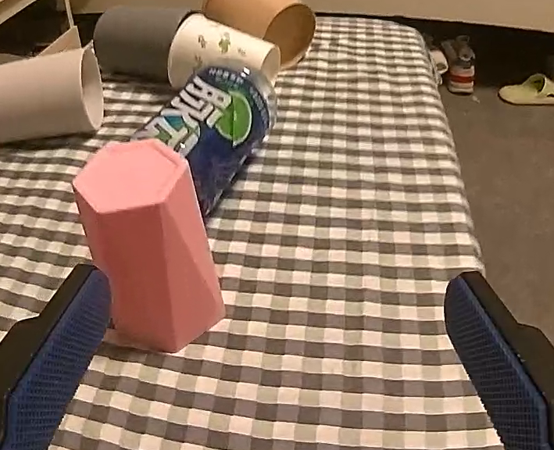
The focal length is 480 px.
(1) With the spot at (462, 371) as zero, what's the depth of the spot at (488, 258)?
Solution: 27.6 inches
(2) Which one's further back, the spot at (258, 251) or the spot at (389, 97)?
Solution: the spot at (389, 97)
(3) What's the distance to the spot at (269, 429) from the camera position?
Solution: 8.3 inches
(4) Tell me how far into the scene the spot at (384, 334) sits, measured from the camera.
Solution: 9.7 inches
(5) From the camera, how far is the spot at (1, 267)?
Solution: 11.0 inches
